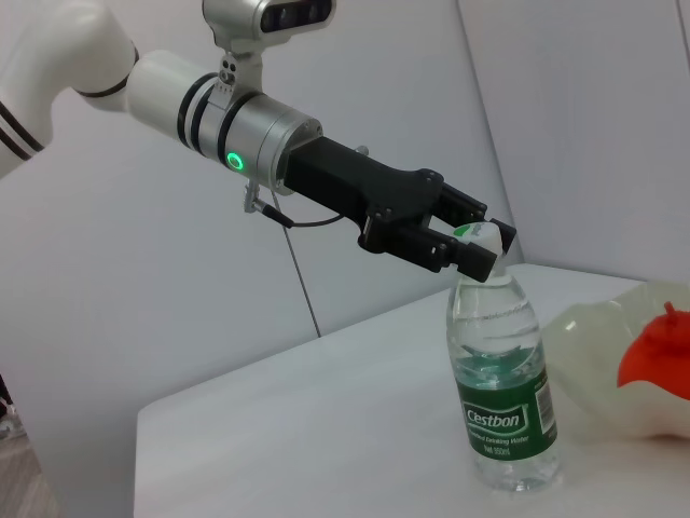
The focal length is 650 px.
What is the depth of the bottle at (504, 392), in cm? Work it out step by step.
Real span ≈ 17.6 cm
Endpoints: (471, 224), (524, 490)
Span in pixels = √((524 - 471)² + (490 - 224)²) = 271 px
Distance from the camera = focal length · real span / span in pixels = 650 · 17.6 / 271 = 42.2 cm
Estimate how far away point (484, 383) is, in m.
0.414
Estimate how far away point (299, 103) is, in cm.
88.7
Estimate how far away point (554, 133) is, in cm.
82.7
